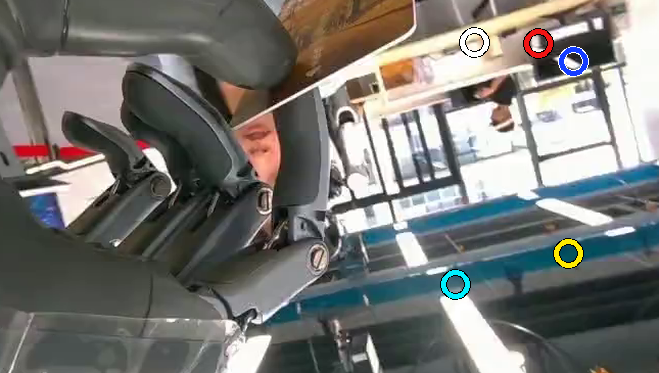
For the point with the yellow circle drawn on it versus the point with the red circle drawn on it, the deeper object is the point with the yellow circle drawn on it.
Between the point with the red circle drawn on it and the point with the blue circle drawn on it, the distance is 24 cm.
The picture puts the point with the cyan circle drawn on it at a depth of 368 cm.
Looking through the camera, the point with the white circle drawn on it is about 299 cm away.
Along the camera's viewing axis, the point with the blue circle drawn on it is 285 cm out.
